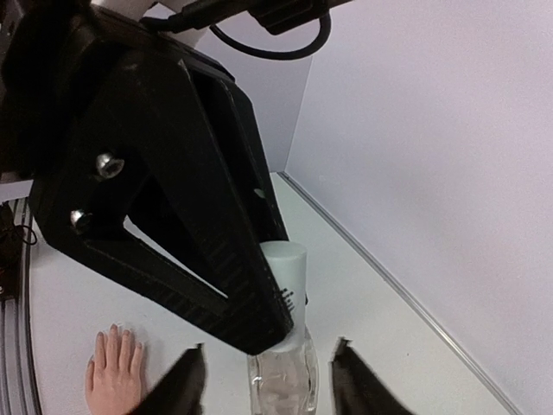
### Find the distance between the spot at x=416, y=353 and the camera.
48.2 cm

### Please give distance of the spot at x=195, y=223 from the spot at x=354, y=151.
70.3 cm

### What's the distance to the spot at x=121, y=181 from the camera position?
6.7 cm

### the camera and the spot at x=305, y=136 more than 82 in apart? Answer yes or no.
no

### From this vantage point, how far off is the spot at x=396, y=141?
60.5 cm

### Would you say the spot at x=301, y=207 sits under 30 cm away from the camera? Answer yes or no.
no

